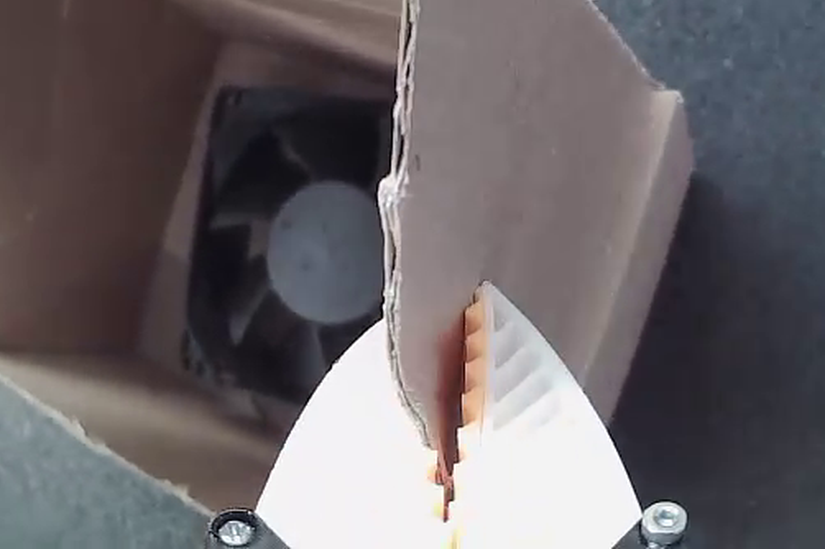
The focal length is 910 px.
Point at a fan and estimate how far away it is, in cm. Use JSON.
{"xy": [286, 268], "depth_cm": 26.1}
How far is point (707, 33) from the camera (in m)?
0.265
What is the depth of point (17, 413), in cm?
32.7
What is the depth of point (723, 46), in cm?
26.3
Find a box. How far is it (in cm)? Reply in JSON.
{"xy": [30, 79], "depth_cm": 24.2}
